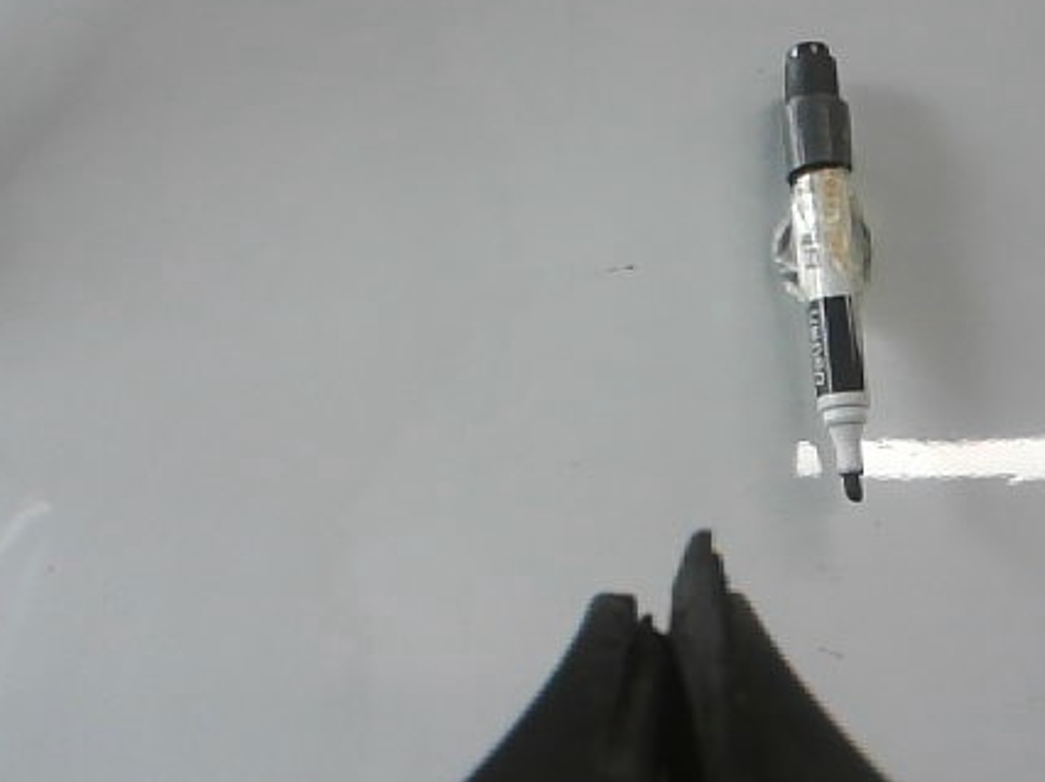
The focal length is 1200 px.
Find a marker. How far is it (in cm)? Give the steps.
Pixel: (822, 243)
Endpoints: (824, 45), (824, 427)
Apparent size = 427 - 45 = 382 px
Real size ~ 11.5 cm
Depth = focal length * real size / apparent size = 1200 * 11.5 / 382 = 36.1 cm
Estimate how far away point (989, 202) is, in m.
0.372
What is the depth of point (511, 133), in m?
0.380
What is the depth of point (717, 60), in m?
0.381
